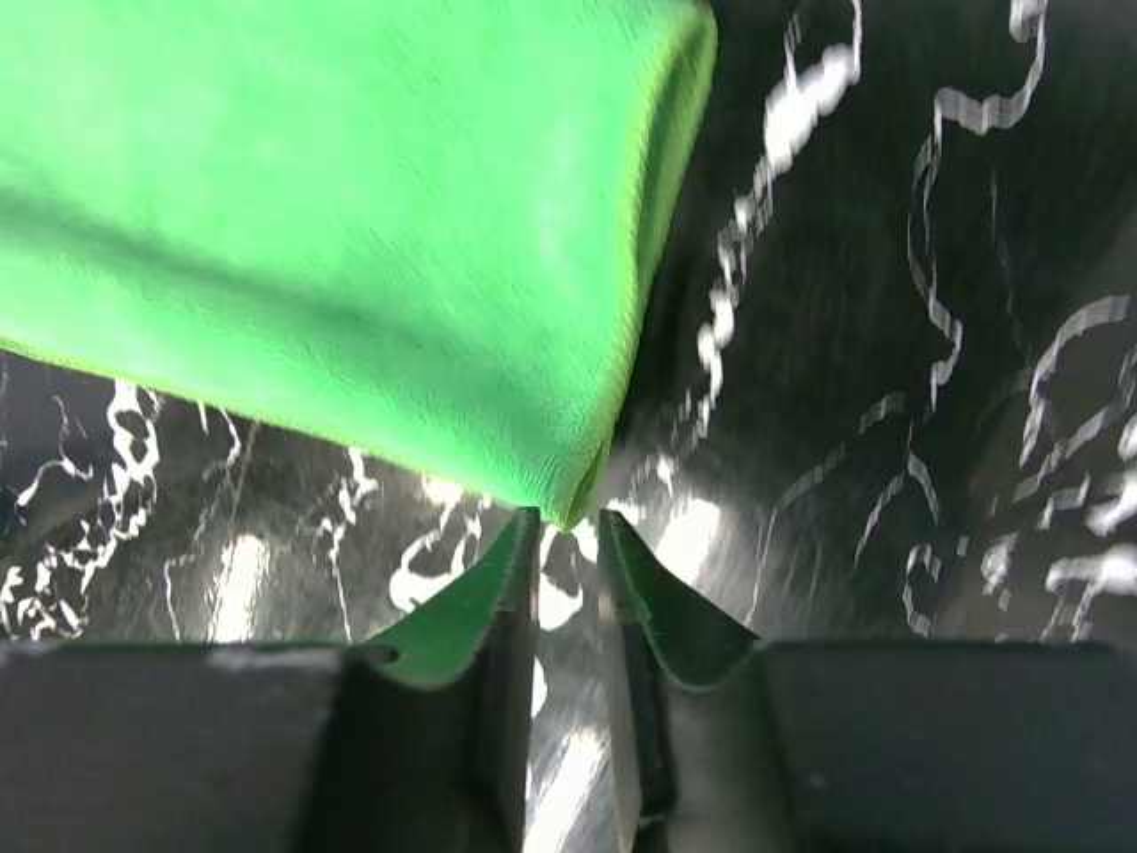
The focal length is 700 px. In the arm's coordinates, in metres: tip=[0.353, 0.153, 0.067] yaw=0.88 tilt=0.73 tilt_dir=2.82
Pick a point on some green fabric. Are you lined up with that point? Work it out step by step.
Green fabric: pixel (365, 223)
Spot straight below the gripper: (629, 465)
Gap right in the picture ~ -0.070 m
Gap up in the picture ~ 0.068 m
Picture right, in the arm's axes = (cos(yaw), sin(yaw)) = (cos(0.88), sin(0.88)) = (0.637, 0.771)
Picture up, in the arm's axes = (-sin(yaw), cos(yaw)) = (-0.771, 0.637)
Move = gap right * picture right + gap up * picture up = -0.070 * (0.637, 0.771) + 0.068 * (-0.771, 0.637) = (-0.097, -0.011) m
New position = tip + move = (0.353, 0.153) + (-0.097, -0.011) = (0.256, 0.142) m
Distance to move = sqrt((-0.097)**2 + (-0.011)**2) = 0.098 m
Lined up (within 0.02 m)? 0.098 >= 0.02, so no
